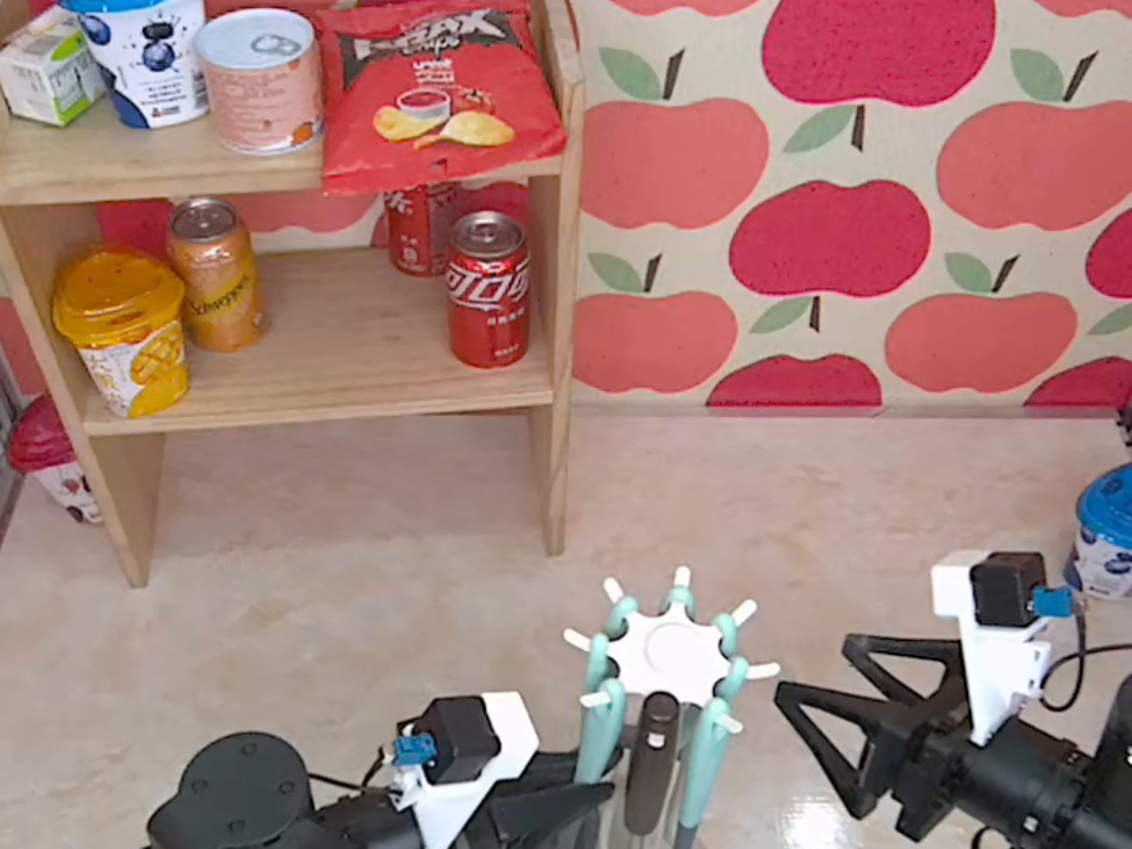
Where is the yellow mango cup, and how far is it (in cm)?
(133, 354), 87.9 cm
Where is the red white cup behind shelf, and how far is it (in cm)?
(40, 445), 107.0 cm
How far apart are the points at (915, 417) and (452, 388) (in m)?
0.558
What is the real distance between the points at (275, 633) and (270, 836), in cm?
57.3
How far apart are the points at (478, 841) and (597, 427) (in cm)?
70.5
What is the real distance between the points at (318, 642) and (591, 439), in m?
0.359
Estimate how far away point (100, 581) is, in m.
1.093
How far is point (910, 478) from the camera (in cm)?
118.2
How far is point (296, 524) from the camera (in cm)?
115.1
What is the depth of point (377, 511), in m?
1.160
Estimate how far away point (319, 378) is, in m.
0.973
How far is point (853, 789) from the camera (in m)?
0.615
